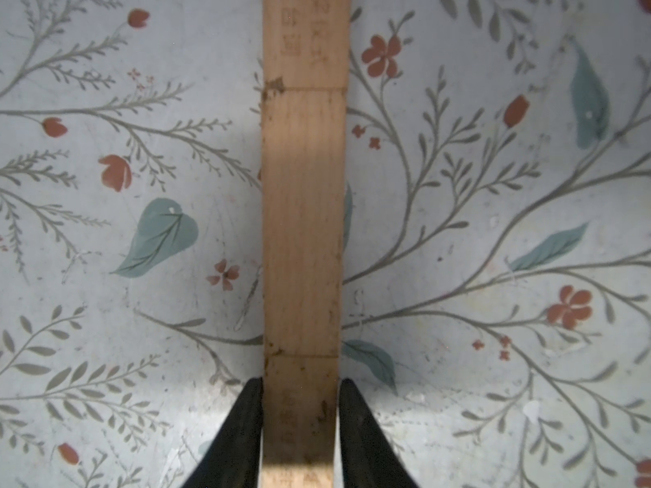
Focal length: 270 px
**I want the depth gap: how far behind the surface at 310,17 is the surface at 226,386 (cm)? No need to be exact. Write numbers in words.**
three centimetres

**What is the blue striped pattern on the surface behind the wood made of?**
The surface doesn't have blue stripes; it has a floral pattern of branches, leaves and reddish flowers.

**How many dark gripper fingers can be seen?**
Two

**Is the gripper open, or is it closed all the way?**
Open, at least partly

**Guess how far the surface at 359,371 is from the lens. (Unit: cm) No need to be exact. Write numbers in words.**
eleven centimetres

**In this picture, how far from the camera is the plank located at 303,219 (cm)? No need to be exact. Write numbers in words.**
eight centimetres

